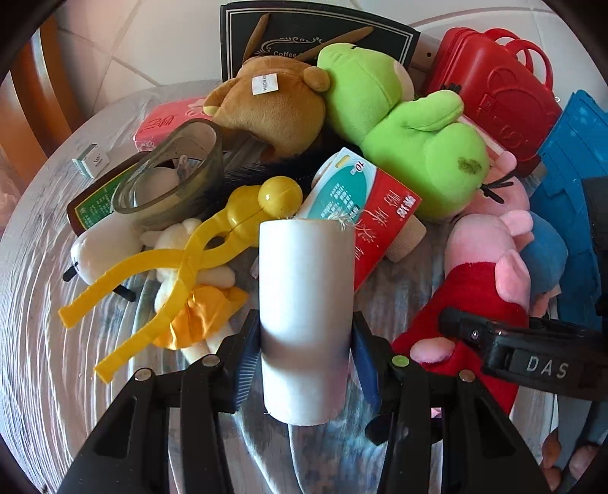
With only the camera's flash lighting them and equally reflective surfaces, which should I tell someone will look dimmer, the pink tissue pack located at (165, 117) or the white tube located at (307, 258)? the pink tissue pack
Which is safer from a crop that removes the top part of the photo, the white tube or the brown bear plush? the white tube
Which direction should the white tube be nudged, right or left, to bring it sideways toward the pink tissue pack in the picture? left
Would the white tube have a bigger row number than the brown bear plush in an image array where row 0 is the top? yes
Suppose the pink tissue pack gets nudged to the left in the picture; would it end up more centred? no
